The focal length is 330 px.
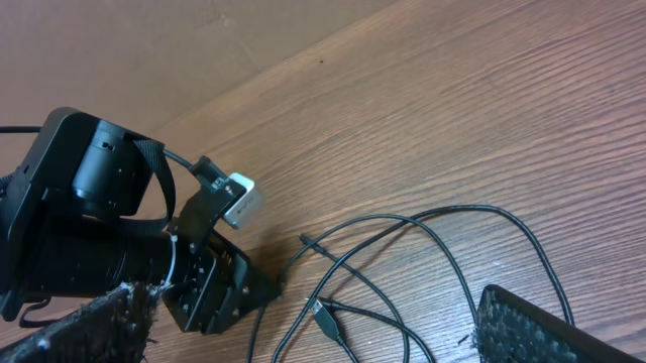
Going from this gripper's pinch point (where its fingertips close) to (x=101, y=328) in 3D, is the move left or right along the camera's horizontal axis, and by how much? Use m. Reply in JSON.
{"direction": "left", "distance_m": 0.050}

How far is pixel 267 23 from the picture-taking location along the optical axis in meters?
0.571

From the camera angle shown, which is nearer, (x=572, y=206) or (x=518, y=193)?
(x=572, y=206)

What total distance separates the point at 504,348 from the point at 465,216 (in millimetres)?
242

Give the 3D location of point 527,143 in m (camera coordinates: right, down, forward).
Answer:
(0.203, -0.036, 0.318)

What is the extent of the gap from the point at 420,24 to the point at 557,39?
19.1cm

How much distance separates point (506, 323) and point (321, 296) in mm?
261

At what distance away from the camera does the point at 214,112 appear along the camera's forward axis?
63.2 centimetres

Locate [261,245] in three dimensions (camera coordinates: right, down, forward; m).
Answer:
(-0.070, 0.079, 0.396)

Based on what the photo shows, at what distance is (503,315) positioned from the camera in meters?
0.082

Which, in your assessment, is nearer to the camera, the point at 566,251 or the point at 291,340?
the point at 566,251

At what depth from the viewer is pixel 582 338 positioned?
0.063 metres

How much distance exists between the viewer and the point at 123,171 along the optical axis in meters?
0.217

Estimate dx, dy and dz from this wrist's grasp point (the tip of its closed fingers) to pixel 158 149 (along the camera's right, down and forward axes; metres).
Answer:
(-0.114, -0.056, 0.137)

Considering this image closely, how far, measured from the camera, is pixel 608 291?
0.758ft

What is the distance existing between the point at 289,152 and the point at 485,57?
0.281 meters

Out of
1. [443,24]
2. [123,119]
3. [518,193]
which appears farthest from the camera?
[123,119]

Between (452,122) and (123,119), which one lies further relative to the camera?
(123,119)

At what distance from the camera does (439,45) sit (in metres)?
0.453

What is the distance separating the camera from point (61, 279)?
0.676 feet

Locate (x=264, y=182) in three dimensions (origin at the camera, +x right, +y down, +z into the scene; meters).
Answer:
(-0.077, 0.003, 0.456)

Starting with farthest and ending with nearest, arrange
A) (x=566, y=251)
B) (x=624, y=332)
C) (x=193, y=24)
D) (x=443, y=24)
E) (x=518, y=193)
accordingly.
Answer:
(x=193, y=24)
(x=443, y=24)
(x=518, y=193)
(x=566, y=251)
(x=624, y=332)

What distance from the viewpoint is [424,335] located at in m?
0.267

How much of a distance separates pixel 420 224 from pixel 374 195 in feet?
0.211

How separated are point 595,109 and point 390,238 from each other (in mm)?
229

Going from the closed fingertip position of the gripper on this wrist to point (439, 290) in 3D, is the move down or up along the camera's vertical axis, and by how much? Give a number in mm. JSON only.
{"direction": "down", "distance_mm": 61}

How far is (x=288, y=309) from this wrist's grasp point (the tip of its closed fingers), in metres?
0.260
